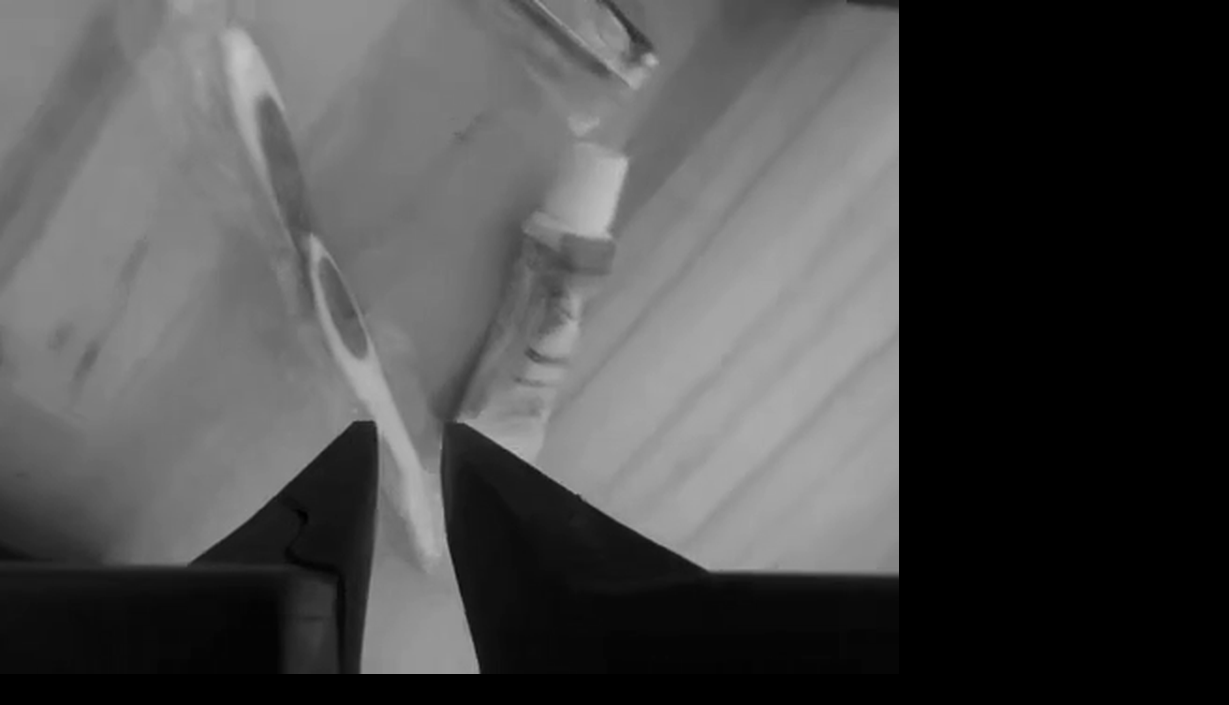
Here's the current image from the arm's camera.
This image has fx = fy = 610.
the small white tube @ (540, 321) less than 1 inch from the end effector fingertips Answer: no
